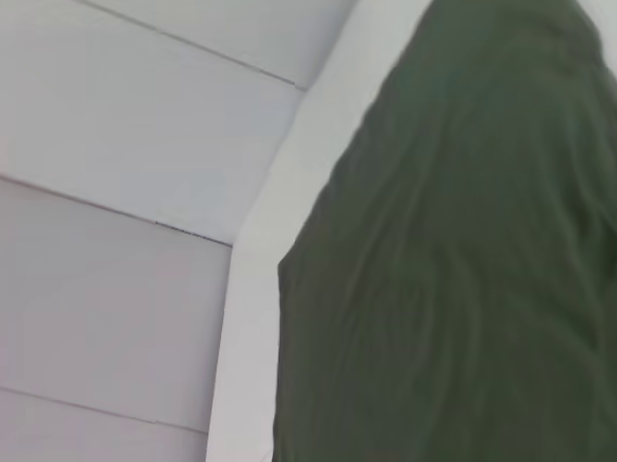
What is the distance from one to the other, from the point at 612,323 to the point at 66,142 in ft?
3.508

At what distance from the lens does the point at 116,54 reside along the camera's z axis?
106.0cm

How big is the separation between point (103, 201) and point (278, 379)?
25.77 inches

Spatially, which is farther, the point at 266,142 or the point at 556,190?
the point at 266,142

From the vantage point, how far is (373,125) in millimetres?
722

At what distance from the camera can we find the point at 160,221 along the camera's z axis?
131.8cm

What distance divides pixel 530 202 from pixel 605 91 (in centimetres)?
7.3

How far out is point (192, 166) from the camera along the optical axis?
1.222m

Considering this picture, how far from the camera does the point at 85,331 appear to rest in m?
1.125

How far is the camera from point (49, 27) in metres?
1.029

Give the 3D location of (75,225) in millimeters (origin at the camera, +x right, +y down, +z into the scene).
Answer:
(-438, -10, 1243)

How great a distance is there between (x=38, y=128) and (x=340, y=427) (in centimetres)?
85.2

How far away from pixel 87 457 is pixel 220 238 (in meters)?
0.505

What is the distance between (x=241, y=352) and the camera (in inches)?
40.28

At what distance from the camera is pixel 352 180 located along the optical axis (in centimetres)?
73.6

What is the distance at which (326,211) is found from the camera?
0.795 metres

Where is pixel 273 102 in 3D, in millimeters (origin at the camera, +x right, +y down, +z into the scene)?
(-59, -219, 1122)

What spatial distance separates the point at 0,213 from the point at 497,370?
41.87 inches

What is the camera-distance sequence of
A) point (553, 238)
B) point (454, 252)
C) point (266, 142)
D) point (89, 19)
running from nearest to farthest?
point (553, 238)
point (454, 252)
point (89, 19)
point (266, 142)

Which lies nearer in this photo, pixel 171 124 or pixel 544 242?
pixel 544 242

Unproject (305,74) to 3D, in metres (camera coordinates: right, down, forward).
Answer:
(-0.005, -0.258, 1.081)

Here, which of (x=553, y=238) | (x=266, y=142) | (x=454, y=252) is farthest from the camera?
(x=266, y=142)

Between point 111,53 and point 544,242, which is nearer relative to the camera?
point 544,242
